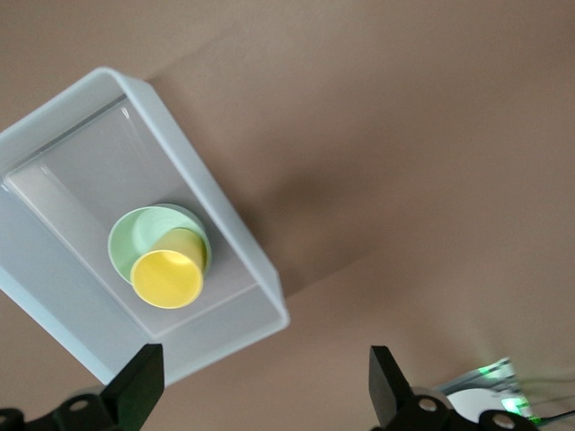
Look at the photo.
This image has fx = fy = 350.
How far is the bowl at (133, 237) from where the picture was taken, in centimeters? 45.5
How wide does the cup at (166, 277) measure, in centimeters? 9.7
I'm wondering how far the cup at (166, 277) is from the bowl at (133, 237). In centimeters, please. 9.8
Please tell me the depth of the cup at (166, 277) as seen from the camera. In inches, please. 15.6
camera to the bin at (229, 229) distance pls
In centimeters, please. 36.7
